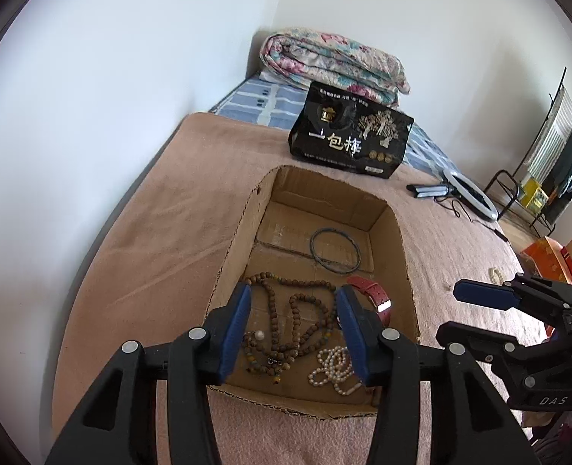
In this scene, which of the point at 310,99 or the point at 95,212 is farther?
the point at 310,99

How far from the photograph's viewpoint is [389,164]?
44.7cm

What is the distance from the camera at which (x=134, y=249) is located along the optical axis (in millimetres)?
226

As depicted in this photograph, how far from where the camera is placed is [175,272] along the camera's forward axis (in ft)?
0.734

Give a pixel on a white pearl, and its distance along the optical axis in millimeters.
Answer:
[259, 334], 195 millimeters

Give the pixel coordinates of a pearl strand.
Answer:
[331,365]

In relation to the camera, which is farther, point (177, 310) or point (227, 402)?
point (177, 310)

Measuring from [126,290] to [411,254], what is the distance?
389 mm

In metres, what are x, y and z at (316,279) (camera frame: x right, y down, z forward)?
(0.034, 0.053, 0.258)

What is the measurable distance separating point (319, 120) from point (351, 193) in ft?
0.555

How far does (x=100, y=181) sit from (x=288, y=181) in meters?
0.252

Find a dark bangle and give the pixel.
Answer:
(335,250)

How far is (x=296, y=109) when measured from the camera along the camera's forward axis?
2.251 feet

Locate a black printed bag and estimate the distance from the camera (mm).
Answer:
(350, 140), 409 mm

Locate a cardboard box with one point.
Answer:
(401, 233)

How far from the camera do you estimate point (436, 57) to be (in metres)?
1.017

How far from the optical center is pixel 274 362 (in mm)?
182

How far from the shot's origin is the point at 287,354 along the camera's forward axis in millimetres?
190

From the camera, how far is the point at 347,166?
1.450 ft

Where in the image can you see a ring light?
(470, 194)

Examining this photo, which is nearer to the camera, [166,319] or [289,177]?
[166,319]

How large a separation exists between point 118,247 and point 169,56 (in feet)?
1.030

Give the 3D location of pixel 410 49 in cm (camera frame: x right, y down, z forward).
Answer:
(82.6, -122.8, 102.5)
